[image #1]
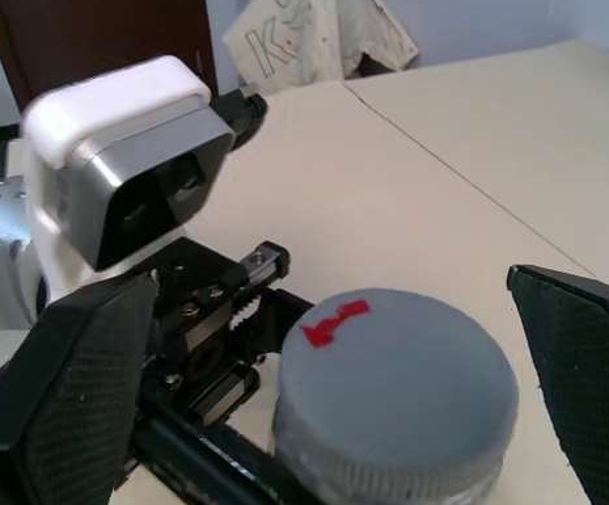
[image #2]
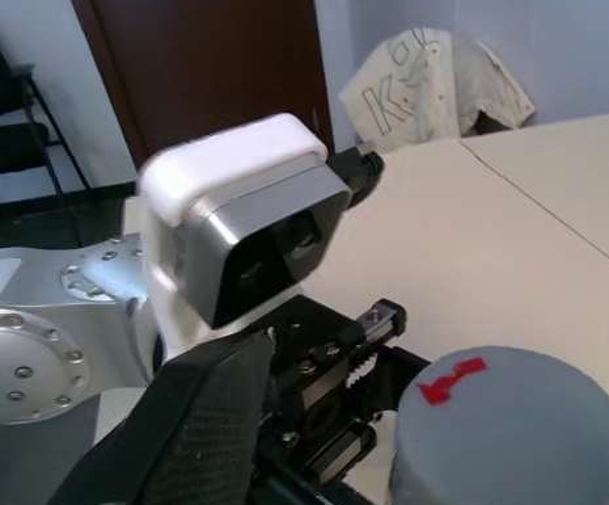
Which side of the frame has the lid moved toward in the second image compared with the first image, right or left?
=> right
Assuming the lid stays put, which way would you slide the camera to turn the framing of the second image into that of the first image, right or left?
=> right
